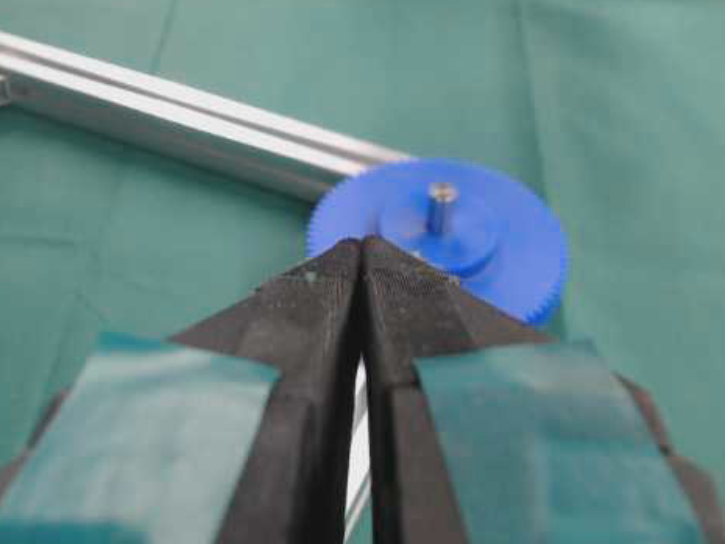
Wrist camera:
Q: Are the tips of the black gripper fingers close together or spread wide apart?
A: The tips of the black gripper fingers are close together.
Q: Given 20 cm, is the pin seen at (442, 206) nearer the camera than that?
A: no
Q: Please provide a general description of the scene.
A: Two black gripper fingers with teal coverings extend into view above a green cloth. Beyond their tips is a blue toothed gear with a short metal post, and a silver metal rail runs from the gear towards the upper left.
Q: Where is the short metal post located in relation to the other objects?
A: In the middle of the blue gear
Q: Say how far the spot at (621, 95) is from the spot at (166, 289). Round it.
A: about 29 cm
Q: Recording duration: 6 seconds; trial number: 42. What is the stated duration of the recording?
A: The stated duration of the recording is 6 seconds.
